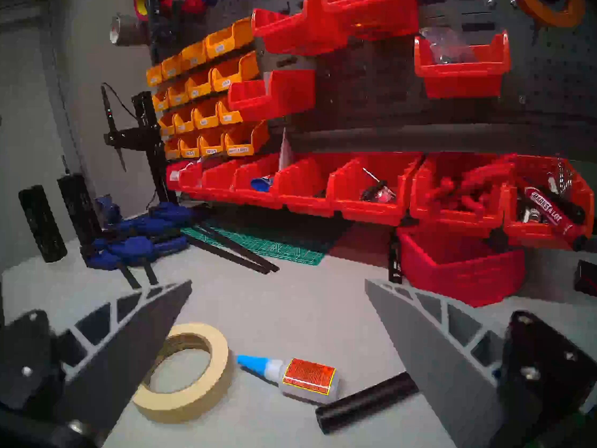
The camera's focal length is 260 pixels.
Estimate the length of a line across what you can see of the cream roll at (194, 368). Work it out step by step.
Real size ≈ 11.0 cm
Opposite edges: (163, 423), (217, 329)
Apparent size = sqrt((217 - 163)^2 + (423 - 329)^2) = 108 px
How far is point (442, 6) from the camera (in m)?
0.333
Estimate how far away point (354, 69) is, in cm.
46.1
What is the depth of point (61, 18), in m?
1.464
